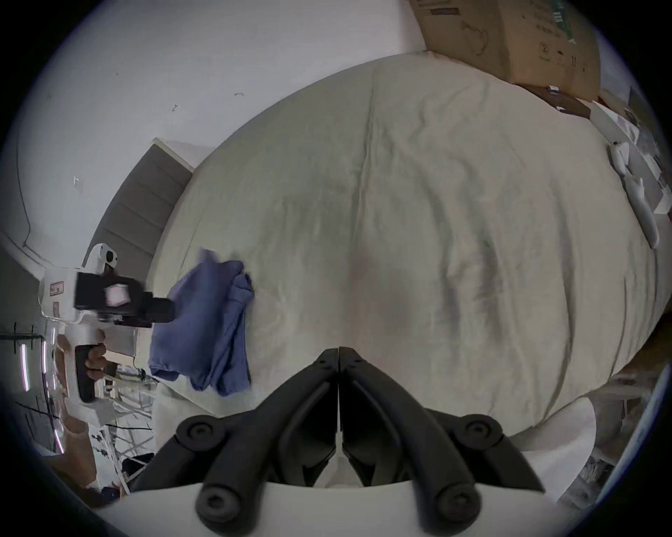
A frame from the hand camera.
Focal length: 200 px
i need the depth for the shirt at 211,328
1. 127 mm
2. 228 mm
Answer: 2
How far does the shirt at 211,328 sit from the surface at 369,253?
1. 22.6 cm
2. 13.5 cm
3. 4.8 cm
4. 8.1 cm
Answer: 1
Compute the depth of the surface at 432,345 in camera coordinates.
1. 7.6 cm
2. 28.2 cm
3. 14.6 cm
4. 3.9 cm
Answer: 3
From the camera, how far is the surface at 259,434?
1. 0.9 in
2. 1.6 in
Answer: 2
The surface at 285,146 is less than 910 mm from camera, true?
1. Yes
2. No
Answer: 1
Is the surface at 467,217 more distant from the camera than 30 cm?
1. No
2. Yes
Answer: 1
